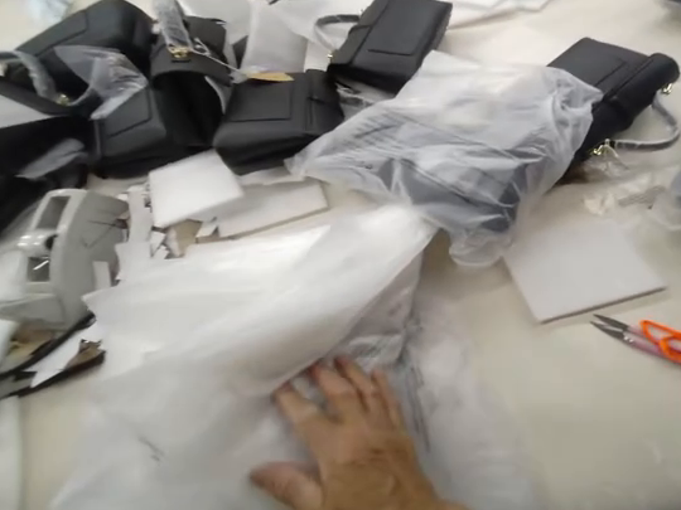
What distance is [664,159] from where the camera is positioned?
39.9 cm

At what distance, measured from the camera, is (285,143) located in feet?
1.554

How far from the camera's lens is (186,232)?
24.17 inches

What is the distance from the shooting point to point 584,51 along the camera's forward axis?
401mm

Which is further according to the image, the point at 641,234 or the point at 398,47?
the point at 398,47

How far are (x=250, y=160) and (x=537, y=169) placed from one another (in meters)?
0.342

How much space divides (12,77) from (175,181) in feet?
1.320

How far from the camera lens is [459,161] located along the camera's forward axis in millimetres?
360

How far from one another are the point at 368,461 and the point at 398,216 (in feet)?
0.823

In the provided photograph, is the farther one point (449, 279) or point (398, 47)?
point (398, 47)

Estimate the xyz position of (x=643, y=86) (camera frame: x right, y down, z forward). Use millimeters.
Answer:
(362, -266, 358)

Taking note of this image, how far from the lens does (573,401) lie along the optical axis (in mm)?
367

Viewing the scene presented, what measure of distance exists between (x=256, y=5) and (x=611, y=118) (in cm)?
58.2

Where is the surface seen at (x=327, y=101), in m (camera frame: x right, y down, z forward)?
(-0.024, -0.304, 0.558)

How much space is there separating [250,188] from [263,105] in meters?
0.151

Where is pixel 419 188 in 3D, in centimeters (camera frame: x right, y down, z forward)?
(7.9, -9.0, 38.6)

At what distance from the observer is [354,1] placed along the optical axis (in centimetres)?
63.1

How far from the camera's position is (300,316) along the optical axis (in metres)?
0.342

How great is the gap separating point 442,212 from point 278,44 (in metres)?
0.503

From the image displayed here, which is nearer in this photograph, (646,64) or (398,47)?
(646,64)

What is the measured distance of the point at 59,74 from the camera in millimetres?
656
